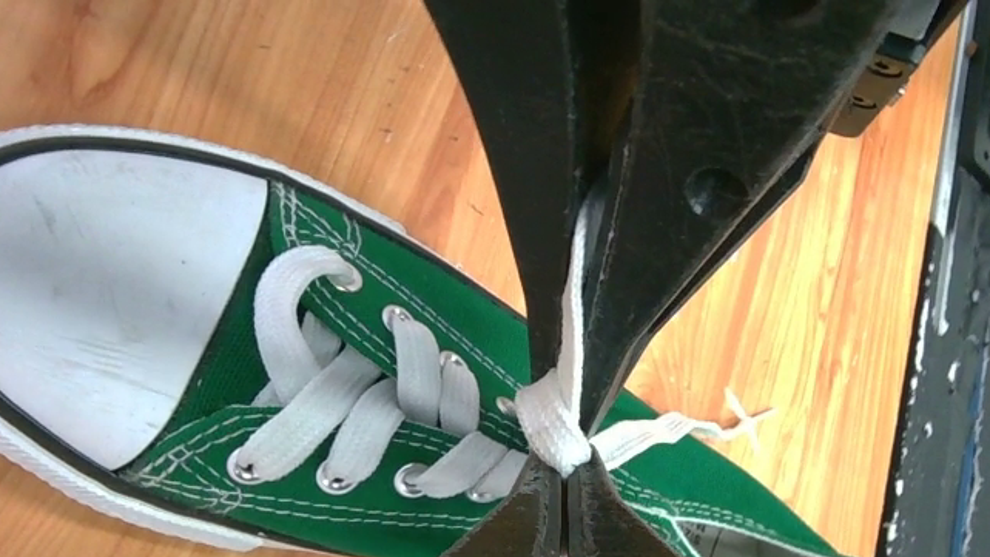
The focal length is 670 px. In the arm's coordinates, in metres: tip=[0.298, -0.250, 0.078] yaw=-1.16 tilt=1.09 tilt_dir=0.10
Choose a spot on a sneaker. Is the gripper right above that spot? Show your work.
Sneaker: pixel (198, 338)
Spot straight below the gripper: (449, 453)
Offset right in the image ≈ -0.073 m
Offset up in the image ≈ 0.023 m
Image right, in the arm's axes = (cos(yaw), sin(yaw)) = (cos(-1.16), sin(-1.16)) = (0.399, -0.917)
Image up, in the arm's axes = (-sin(yaw), cos(yaw)) = (0.917, 0.399)
Move = offset right × image right + offset up × image up = -0.073 × (0.399, -0.917) + 0.023 × (0.917, 0.399) = (-0.008, 0.076) m
Goal = tip + move = (0.298, -0.250) + (-0.008, 0.076) = (0.290, -0.174) m
Distance to move = √((-0.008)² + 0.076²) = 0.076 m
Lined up (within 0.02 m)? 0.076 ≥ 0.02, so no
